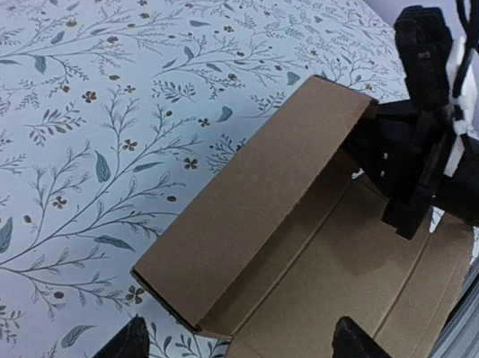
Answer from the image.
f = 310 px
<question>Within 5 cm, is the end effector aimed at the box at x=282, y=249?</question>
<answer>nope</answer>
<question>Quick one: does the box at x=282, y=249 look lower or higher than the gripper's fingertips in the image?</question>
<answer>In the image, the box at x=282, y=249 appears higher than the gripper's fingertips.</answer>
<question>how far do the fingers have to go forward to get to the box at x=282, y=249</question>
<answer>Around 4.8 in forward.</answer>
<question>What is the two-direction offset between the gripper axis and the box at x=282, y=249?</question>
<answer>Shift 1.2 in right and 2.3 in down.</answer>
